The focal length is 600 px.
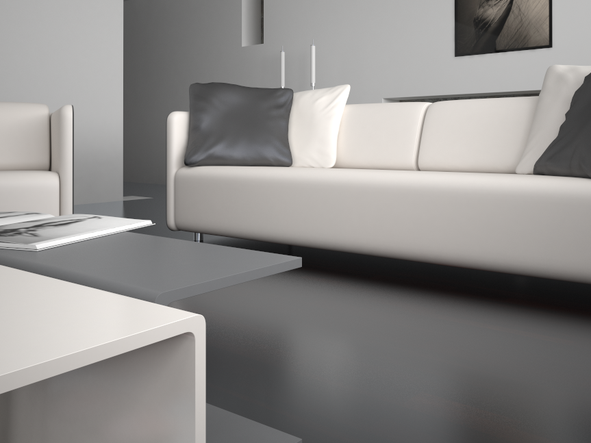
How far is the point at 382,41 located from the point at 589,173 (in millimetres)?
3349

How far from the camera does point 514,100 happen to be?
2603mm

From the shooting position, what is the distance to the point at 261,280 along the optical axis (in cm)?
225

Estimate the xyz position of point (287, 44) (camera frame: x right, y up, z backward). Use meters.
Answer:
(-0.08, 1.70, -5.66)

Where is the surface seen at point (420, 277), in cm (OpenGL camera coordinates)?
(47, -21, -227)

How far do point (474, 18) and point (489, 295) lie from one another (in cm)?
309

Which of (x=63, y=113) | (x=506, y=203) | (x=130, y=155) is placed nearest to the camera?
(x=506, y=203)

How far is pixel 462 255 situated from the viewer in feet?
6.98

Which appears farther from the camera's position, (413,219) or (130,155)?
(130,155)

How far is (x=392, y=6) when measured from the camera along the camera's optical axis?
4871mm

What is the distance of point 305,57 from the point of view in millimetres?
5538

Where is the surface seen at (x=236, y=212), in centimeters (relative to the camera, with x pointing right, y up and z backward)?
(-27, 4, -278)

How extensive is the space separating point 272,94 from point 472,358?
6.73 ft

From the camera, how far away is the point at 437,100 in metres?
5.01

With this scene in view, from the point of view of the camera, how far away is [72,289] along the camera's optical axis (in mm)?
809

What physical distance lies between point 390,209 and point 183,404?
1661 millimetres

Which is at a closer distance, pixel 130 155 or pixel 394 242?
pixel 394 242

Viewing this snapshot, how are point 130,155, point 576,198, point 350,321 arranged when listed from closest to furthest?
point 350,321
point 576,198
point 130,155

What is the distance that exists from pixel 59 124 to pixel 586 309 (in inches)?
81.7

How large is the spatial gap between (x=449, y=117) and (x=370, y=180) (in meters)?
0.68

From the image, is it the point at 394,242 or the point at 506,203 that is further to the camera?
the point at 394,242

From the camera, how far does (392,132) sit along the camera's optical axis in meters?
2.91

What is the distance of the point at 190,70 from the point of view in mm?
6628
